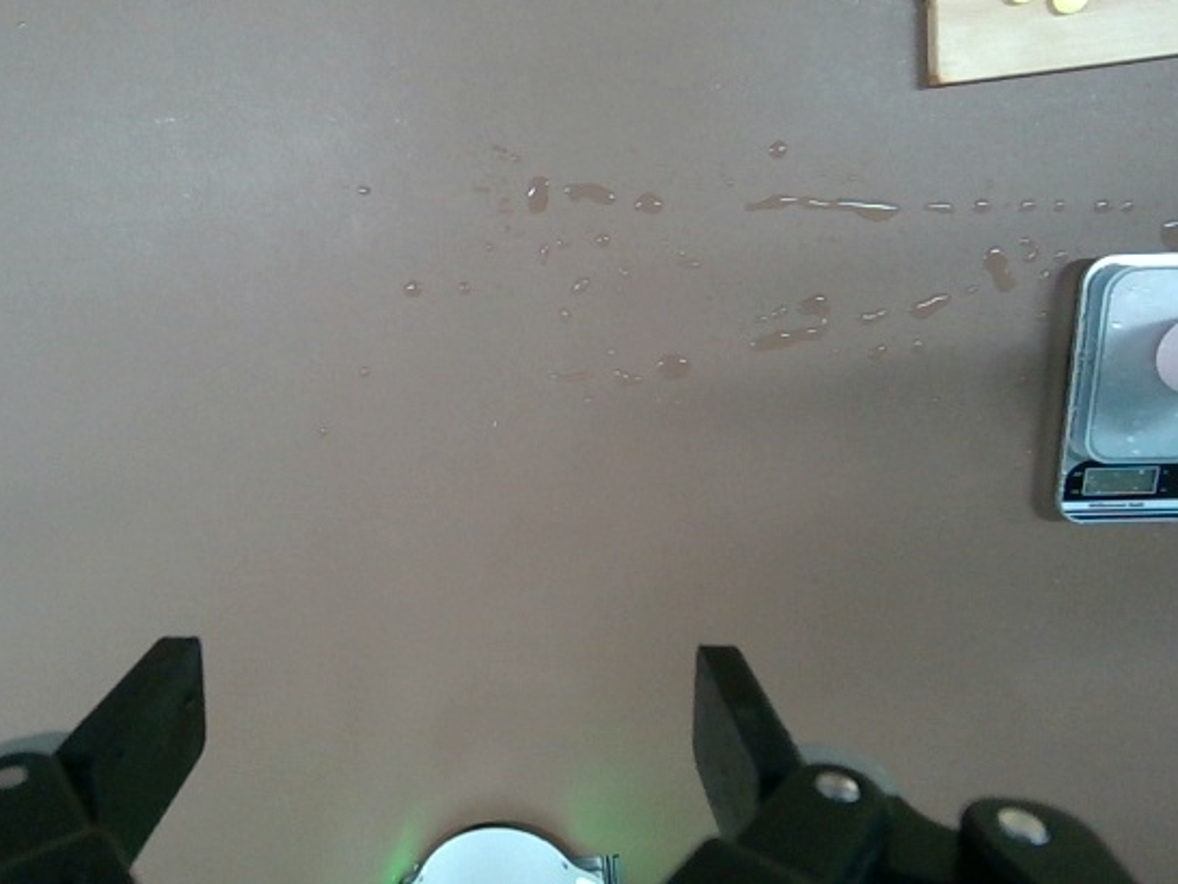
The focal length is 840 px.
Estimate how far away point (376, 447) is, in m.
0.655
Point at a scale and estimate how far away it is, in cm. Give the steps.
Location: (1112, 397)
Opposite edges: (1121, 255), (1121, 520)
Size in pixels = 520 - 255 = 265 px
True size ≈ 20.3 cm
Depth = focal length · true size / size in pixels = 840 · 20.3 / 265 = 64.3 cm
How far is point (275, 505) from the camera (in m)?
0.667
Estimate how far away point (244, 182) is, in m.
0.611
